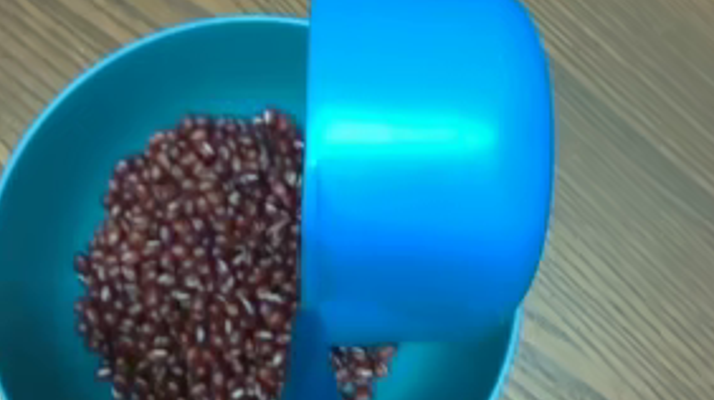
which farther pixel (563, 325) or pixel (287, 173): pixel (563, 325)
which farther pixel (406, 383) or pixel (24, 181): pixel (406, 383)
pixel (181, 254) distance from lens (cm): 29.4
